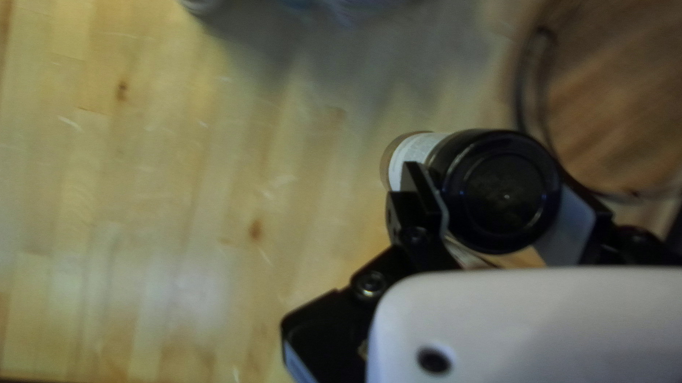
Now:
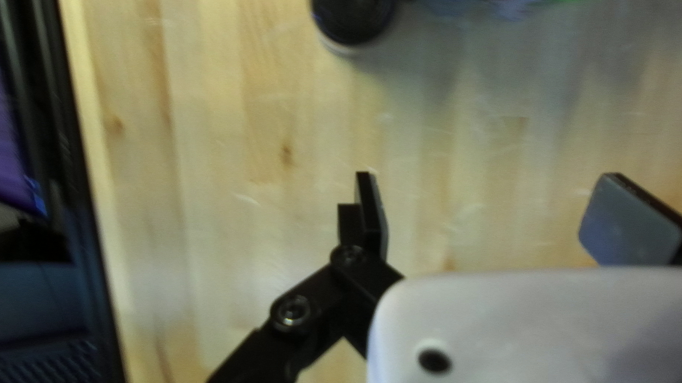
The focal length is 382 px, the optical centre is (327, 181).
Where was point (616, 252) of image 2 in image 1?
on the gripper
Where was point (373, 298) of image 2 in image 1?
on the gripper
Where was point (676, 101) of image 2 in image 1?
[461, 127]
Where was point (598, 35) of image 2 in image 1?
[408, 57]
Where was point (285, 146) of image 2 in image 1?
[122, 82]
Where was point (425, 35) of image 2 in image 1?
[268, 16]
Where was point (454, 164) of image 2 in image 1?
[278, 136]
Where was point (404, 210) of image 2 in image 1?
[226, 168]
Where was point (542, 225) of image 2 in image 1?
[347, 210]
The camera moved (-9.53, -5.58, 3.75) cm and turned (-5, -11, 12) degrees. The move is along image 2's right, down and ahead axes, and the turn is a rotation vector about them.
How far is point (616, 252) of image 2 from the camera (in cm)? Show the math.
Same point in image 1: it moves with the camera, so can't triangulate
Estimated depth ≈ 13.9 cm
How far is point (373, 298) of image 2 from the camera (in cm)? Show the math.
Same point in image 1: it moves with the camera, so can't triangulate
Estimated depth ≈ 9.8 cm
